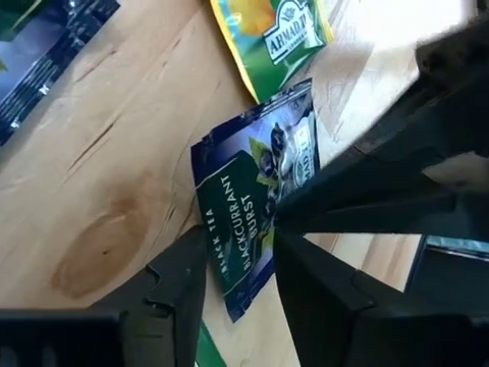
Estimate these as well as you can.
Does the photo show a dark blue blackcurrant packet? -> Yes
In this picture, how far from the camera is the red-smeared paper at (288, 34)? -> Not found
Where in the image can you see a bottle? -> Bottle not found
